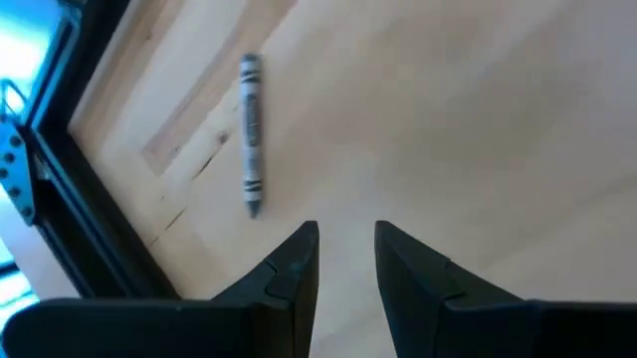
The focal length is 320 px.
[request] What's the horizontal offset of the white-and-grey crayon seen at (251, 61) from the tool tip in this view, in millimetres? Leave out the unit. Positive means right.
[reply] -48
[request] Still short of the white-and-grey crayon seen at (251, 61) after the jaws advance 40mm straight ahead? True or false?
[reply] True
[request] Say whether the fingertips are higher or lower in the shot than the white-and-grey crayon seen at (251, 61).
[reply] Lower
